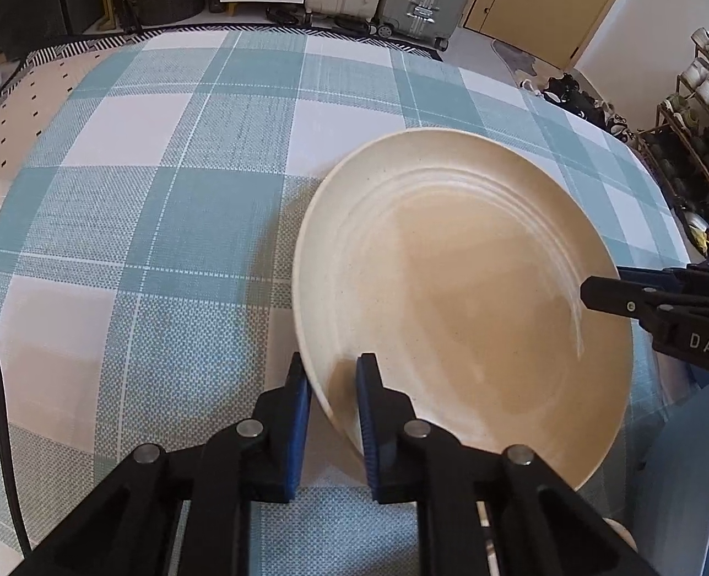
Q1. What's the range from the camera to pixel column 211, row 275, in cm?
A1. approx. 16.3 centimeters

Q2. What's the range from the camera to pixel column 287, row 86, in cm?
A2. approx. 23.7 centimeters

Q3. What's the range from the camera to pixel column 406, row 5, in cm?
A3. approx. 120.9 centimeters

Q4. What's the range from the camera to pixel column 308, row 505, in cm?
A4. approx. 13.0 centimeters

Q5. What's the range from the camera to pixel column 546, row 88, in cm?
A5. approx. 151.7 centimeters

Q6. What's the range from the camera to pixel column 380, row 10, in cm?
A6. approx. 124.7 centimeters

